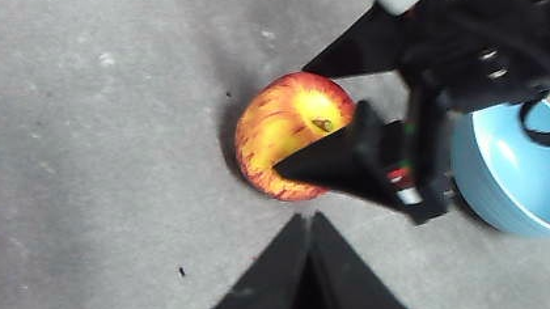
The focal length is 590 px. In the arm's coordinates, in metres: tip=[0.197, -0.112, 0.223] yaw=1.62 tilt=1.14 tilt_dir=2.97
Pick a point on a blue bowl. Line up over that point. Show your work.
Blue bowl: pixel (528, 189)
Going straight down, the gripper lands: below the picture
Offset right in the picture ≈ 0.287 m
Offset up in the picture ≈ 0.196 m
Picture right, in the arm's axes = (cos(yaw), sin(yaw)) = (cos(1.62), sin(1.62)) = (-0.049, 0.999)
Picture up, in the arm's axes = (-sin(yaw), cos(yaw)) = (-0.999, -0.049)
Move = offset right · picture right + offset up · picture up = 0.287 · (-0.049, 0.999) + 0.196 · (-0.999, -0.049) = (-0.210, 0.277) m
Goal = tip + move = (0.197, -0.112) + (-0.210, 0.277) = (-0.013, 0.165) m
Distance to move = √((-0.210)² + 0.277²) = 0.348 m
Already lined up (within 0.02 m)? 0.348 ≥ 0.02, so no
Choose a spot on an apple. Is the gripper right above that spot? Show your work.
Apple: pixel (301, 108)
Going straight down, the gripper lands: below the picture
Offset right in the picture ≈ 0.060 m
Offset up in the picture ≈ 0.156 m
Picture right, in the arm's axes = (cos(yaw), sin(yaw)) = (cos(1.62), sin(1.62)) = (-0.049, 0.999)
Picture up, in the arm's axes = (-sin(yaw), cos(yaw)) = (-0.999, -0.049)
Move = offset right · picture right + offset up · picture up = 0.060 · (-0.049, 0.999) + 0.156 · (-0.999, -0.049) = (-0.159, 0.052) m
Goal = tip + move = (0.197, -0.112) + (-0.159, 0.052) = (0.038, -0.060) m
Distance to move = √((-0.159)² + 0.052²) = 0.167 m
Lined up (within 0.02 m)? 0.167 ≥ 0.02, so no
